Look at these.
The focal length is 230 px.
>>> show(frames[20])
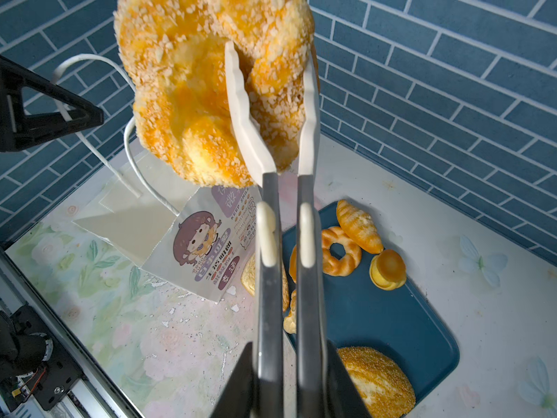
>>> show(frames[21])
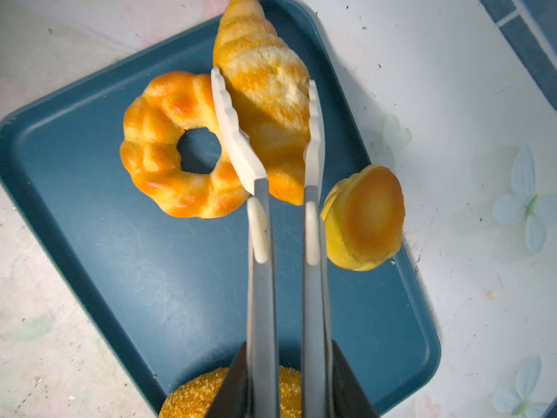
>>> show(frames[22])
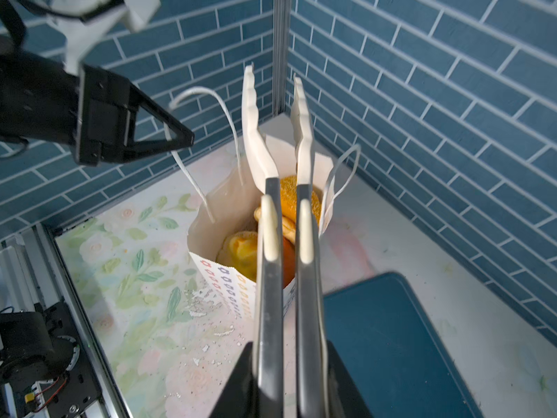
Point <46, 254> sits fifty-five centimetres from the camera.
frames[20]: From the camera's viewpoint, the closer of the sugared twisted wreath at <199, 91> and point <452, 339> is the sugared twisted wreath at <199, 91>.
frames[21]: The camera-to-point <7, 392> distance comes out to twenty centimetres.
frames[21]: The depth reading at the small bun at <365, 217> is sixteen centimetres.
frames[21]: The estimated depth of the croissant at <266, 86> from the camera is fourteen centimetres.
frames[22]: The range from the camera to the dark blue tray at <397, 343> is forty-six centimetres.
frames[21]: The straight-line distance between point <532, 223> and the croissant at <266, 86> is thirty-three centimetres.
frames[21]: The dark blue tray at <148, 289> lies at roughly twenty-one centimetres from the camera.
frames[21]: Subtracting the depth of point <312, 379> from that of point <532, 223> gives nineteen centimetres.
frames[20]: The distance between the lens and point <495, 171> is forty-six centimetres.
